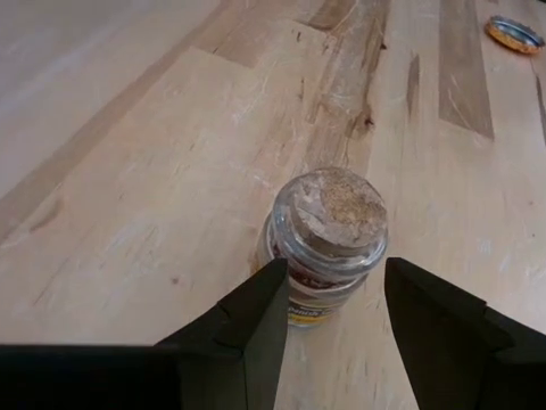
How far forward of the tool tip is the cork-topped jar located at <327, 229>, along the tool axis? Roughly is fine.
~1 centimeter

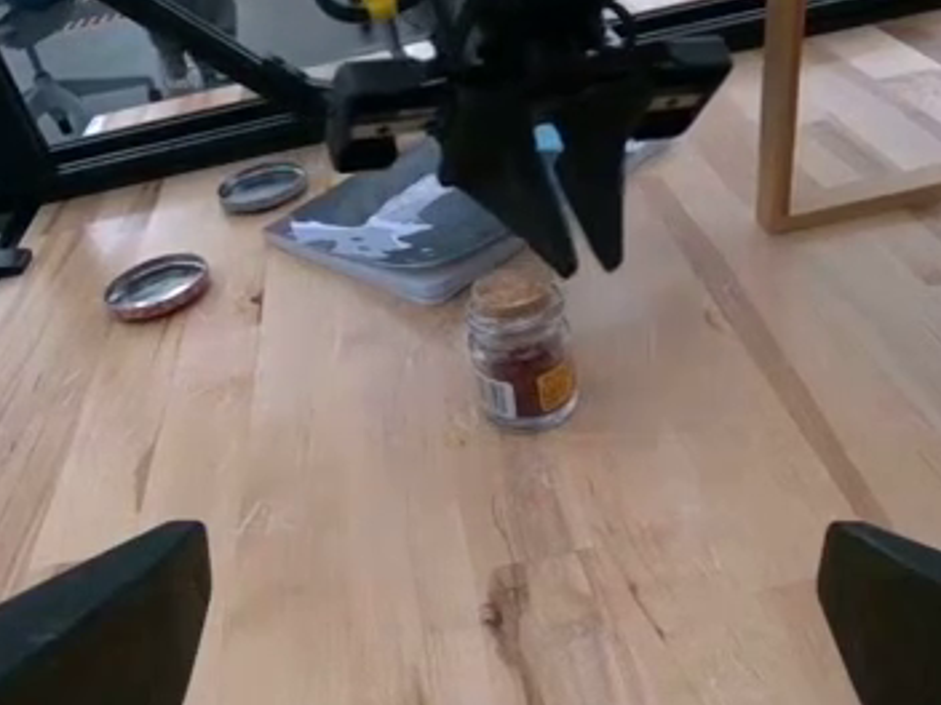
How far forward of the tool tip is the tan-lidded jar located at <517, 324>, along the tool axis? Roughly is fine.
~22 centimeters

